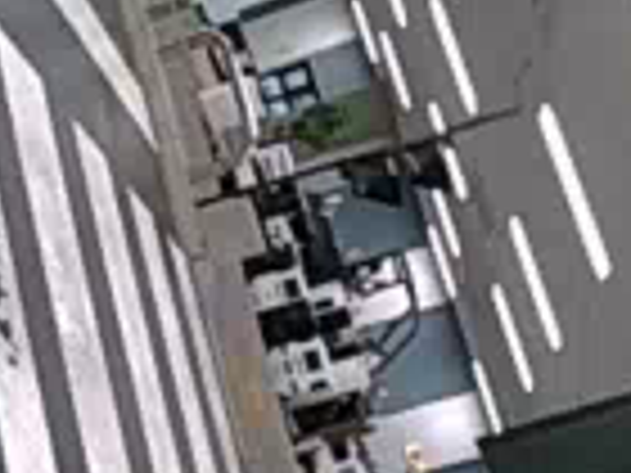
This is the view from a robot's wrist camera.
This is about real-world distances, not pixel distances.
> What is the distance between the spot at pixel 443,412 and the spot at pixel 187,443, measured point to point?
14.8 feet.
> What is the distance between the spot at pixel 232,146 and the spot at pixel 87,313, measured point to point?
13.4 feet.
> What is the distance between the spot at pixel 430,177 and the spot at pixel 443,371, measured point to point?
7.5 feet.
